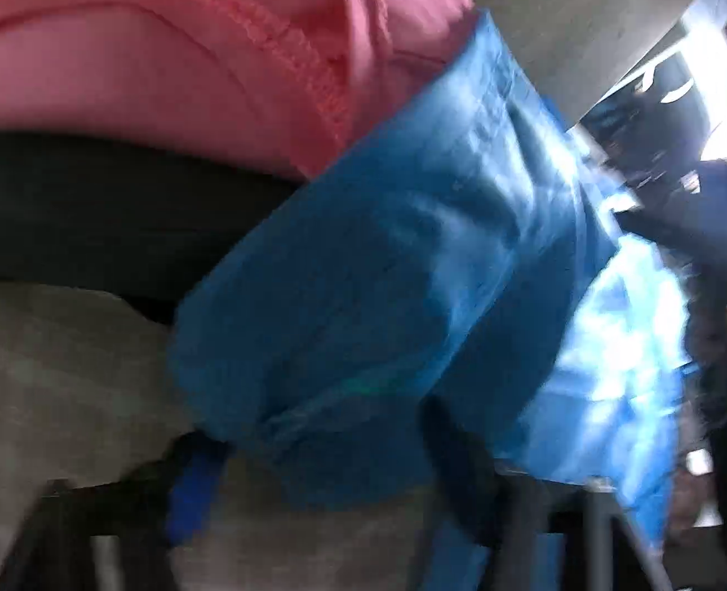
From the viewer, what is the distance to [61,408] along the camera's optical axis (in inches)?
4.60

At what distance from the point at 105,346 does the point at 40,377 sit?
45 mm

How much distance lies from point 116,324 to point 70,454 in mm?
78

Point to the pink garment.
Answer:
(141,29)

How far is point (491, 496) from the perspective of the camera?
0.067 metres

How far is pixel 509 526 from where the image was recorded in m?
0.055

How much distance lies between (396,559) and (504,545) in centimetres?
18.6

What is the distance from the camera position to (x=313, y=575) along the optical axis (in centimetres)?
15.5

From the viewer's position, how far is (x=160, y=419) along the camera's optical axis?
14.5 cm

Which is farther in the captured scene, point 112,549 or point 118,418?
point 118,418

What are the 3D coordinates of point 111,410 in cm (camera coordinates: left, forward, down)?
(12.7, 13.3, 5.9)

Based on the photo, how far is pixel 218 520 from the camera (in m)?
0.141

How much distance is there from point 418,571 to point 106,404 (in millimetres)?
233

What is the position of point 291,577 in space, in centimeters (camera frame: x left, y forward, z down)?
(3.8, 14.9, 16.8)

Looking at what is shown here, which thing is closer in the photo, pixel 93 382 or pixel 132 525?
pixel 132 525

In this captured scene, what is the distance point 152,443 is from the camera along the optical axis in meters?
0.139

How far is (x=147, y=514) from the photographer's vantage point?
0.181ft
